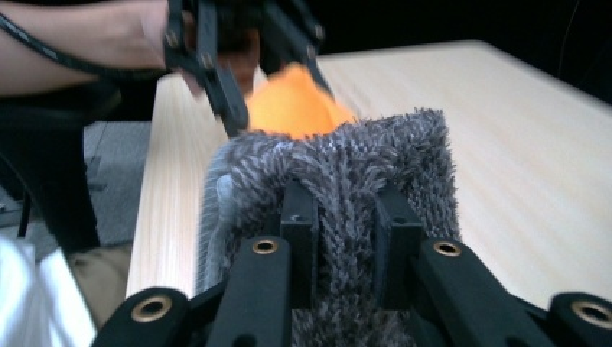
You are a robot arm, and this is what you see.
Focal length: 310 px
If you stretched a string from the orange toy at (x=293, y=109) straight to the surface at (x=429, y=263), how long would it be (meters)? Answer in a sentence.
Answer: The distance separating the orange toy at (x=293, y=109) and the surface at (x=429, y=263) is roughly 0.102 m.
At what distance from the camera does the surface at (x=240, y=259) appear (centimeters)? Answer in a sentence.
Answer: The surface at (x=240, y=259) sits 6.4 cm from the camera.
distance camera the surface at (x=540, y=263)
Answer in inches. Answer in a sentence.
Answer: The surface at (x=540, y=263) appears at a camera distance of 9.8 in.
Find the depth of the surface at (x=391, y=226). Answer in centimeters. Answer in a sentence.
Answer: From the viewpoint of this photo, the surface at (x=391, y=226) is 7.0 cm away.
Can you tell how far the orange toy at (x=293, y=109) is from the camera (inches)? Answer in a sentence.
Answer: From where the picture was taken, the orange toy at (x=293, y=109) is about 5.8 in away.
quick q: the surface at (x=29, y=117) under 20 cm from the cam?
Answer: No.
